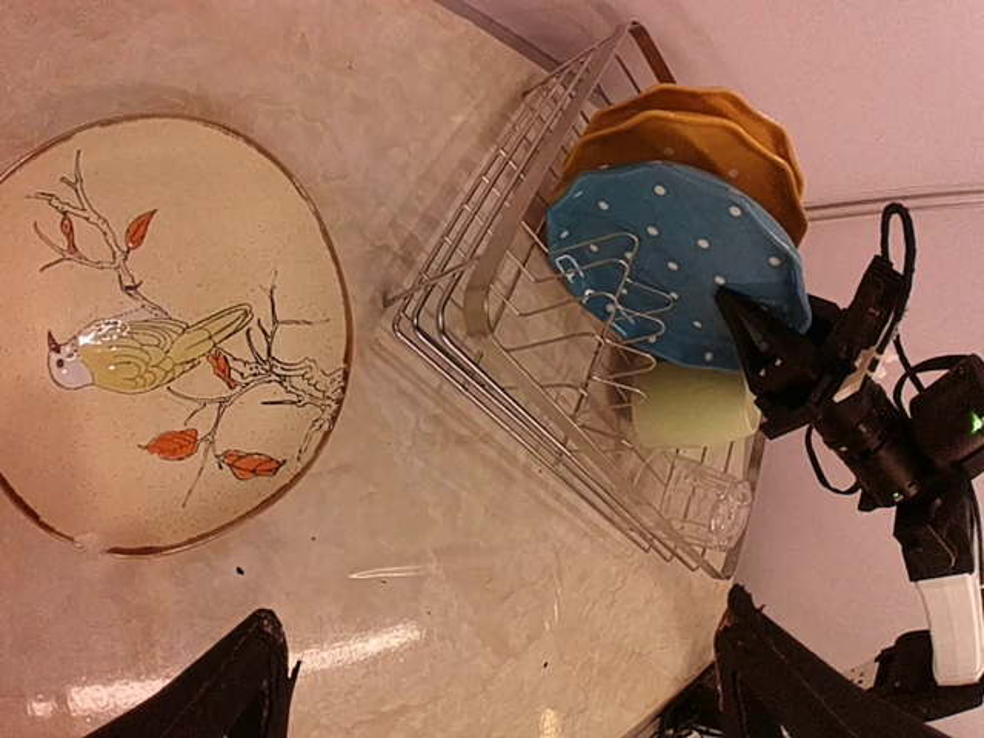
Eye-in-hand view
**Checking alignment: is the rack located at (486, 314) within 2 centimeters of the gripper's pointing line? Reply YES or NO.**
YES

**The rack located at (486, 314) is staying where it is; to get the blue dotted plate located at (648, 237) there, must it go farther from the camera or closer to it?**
closer

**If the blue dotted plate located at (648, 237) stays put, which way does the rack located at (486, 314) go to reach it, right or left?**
right

